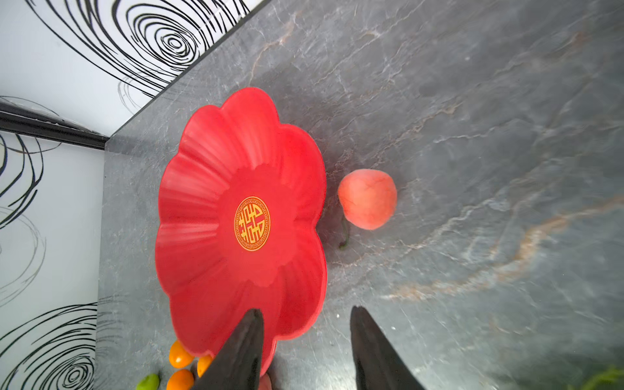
<question>Find the displacement vector from the gripper fingertips to the gold emblem, in metres, with components along the camera axes, x right, y down, z forward.</question>
<answer>(-0.064, -0.024, 0.166)</answer>
